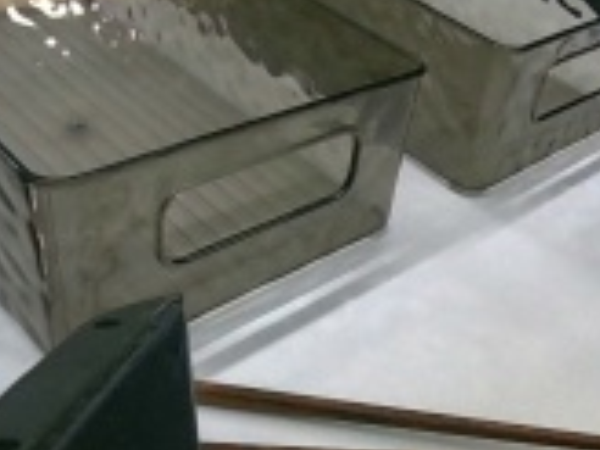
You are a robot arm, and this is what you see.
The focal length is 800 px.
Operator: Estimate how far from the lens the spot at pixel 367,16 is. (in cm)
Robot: about 37.7cm
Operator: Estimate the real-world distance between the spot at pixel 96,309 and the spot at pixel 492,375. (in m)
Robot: about 0.137m
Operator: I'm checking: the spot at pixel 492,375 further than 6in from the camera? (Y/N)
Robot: Y
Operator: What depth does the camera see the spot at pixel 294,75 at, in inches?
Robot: about 14.4in
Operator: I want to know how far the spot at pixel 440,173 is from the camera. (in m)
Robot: about 0.379m
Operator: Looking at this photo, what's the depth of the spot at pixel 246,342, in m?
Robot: about 0.285m
